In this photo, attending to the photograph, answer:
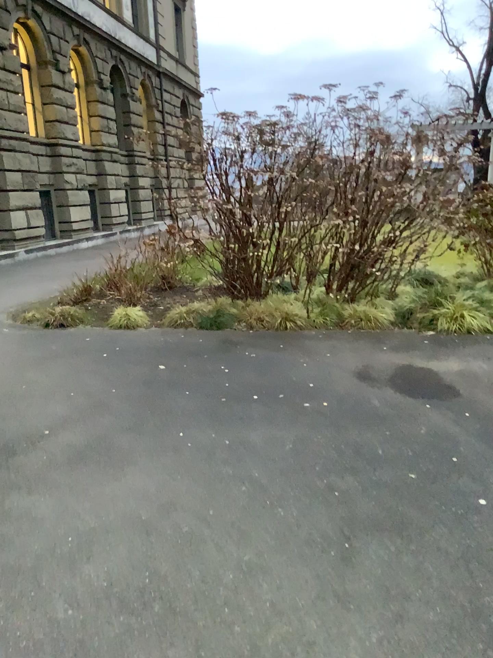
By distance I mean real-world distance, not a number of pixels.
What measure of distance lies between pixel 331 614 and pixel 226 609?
1.31 ft

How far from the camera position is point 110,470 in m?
3.13

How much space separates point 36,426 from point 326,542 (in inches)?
87.2

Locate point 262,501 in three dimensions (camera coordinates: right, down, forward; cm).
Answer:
(9, 92, 281)

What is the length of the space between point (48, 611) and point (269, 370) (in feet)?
9.81

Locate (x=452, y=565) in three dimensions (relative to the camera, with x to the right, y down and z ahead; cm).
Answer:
(88, 104, 233)

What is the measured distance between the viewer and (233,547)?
244 cm

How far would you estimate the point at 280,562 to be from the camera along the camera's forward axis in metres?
2.34

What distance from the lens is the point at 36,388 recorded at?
175 inches

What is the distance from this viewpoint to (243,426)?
12.1ft

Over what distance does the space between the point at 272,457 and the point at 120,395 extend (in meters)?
1.52

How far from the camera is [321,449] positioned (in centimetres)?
336

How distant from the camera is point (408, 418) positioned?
149 inches

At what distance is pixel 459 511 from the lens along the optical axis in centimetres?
273

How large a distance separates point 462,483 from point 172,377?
98.2 inches

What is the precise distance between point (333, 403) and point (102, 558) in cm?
218

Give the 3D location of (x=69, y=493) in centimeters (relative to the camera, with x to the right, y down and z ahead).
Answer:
(-94, 92, 290)

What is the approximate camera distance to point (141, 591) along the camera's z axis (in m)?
2.18
